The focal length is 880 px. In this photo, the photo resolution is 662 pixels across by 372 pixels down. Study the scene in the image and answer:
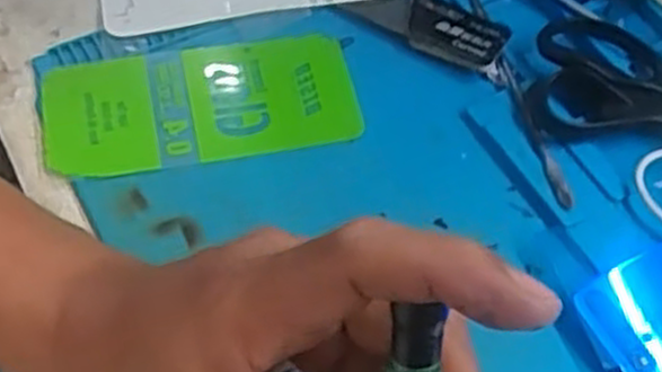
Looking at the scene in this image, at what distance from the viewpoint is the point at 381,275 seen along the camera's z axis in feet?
0.72

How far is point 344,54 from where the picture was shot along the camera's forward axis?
46.3 centimetres

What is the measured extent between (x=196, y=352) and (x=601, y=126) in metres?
0.26

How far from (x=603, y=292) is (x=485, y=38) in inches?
5.89

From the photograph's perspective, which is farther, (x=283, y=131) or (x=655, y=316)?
(x=283, y=131)

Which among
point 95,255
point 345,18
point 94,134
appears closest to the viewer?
point 95,255

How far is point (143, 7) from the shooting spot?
47.3 cm

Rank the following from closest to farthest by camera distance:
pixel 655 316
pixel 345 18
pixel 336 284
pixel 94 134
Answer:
pixel 336 284, pixel 655 316, pixel 94 134, pixel 345 18

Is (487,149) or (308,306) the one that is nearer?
(308,306)

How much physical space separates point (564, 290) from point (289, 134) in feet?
0.48

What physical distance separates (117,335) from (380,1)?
0.879 ft

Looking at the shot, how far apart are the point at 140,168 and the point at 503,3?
22.0cm

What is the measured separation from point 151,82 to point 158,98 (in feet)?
0.04

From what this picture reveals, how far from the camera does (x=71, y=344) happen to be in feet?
0.95

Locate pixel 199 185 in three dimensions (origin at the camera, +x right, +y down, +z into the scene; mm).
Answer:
(-62, 0, 410)

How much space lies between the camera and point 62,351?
0.29 metres

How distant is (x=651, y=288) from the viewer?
380 mm

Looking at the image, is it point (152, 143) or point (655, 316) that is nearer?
point (655, 316)

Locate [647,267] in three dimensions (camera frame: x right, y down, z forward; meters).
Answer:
(0.138, 0.036, 0.385)

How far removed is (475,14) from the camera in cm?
46.5

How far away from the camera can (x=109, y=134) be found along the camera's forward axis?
42.1 centimetres

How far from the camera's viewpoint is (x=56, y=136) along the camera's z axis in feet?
1.39

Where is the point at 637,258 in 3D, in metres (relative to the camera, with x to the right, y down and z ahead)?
(0.134, 0.032, 0.387)
